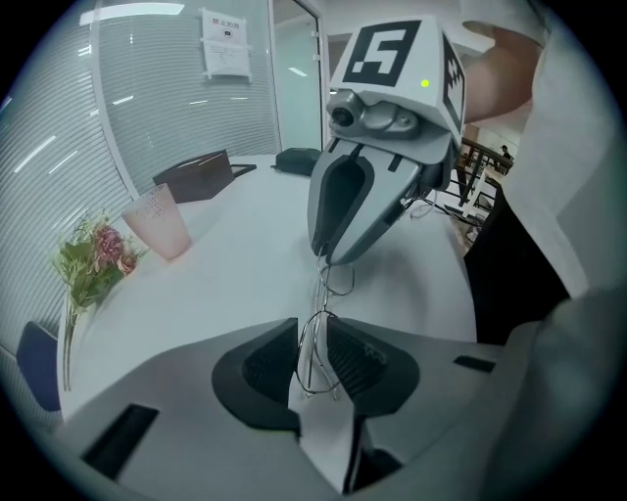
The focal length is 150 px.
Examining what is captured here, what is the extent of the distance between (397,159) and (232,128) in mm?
1057

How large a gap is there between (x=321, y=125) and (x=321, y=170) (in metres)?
2.184

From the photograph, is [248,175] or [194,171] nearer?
[194,171]

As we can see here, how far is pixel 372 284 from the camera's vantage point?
0.145 metres

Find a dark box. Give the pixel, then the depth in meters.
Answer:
(201,177), 0.278 meters

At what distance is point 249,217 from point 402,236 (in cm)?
24.6

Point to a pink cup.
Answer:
[156,222]

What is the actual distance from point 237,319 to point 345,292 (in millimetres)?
107

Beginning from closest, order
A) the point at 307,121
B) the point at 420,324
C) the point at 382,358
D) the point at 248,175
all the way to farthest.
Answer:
the point at 382,358, the point at 420,324, the point at 248,175, the point at 307,121

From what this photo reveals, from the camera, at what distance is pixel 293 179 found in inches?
14.06

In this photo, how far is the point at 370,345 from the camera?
6.1 cm

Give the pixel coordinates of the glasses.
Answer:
(317,361)

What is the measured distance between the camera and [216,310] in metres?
0.127

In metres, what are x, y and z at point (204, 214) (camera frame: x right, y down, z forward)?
(-0.228, -0.072, 0.266)

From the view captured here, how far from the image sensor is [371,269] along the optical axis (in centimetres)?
15.8

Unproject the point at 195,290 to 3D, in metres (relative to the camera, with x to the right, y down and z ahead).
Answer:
(-0.138, 0.048, 0.143)

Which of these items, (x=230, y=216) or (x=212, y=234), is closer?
(x=212, y=234)

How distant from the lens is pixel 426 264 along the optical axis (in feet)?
0.516

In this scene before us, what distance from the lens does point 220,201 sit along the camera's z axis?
303 millimetres

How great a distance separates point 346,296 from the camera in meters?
0.137
